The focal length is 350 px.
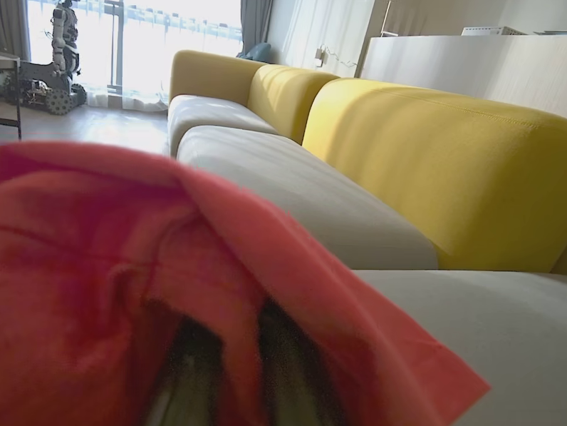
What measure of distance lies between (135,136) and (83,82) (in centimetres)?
142.4

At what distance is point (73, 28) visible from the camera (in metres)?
2.67

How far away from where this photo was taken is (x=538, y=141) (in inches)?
30.94

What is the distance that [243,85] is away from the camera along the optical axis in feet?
9.07

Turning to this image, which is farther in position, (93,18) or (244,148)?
(93,18)

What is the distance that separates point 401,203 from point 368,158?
0.24 m

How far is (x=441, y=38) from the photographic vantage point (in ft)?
4.74

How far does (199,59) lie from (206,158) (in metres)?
1.93

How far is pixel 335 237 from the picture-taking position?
30.74 inches

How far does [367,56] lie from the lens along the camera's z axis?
1.90m

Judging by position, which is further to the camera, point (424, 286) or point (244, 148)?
point (244, 148)

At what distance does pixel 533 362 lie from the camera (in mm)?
487

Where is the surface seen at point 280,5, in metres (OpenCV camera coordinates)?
(-0.030, -2.008, 3.347)

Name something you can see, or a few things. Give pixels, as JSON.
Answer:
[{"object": "red shirt", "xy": [70, 297]}]

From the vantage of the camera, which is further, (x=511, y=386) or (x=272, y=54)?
(x=272, y=54)

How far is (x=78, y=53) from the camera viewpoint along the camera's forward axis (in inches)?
112.59

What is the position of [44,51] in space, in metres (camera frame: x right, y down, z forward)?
(-2.243, -1.517, 3.006)

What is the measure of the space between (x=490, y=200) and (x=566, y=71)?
0.48 metres
